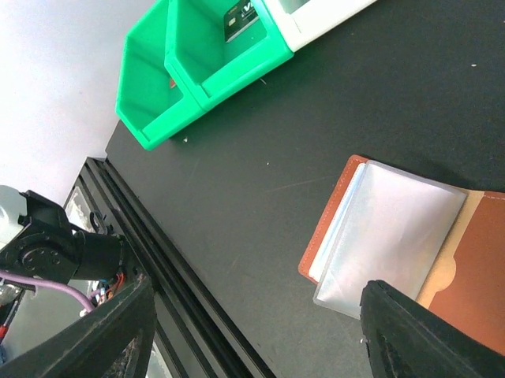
Are my fingertips within 200 millimetres of the brown card holder at <461, 291>? Answer: yes
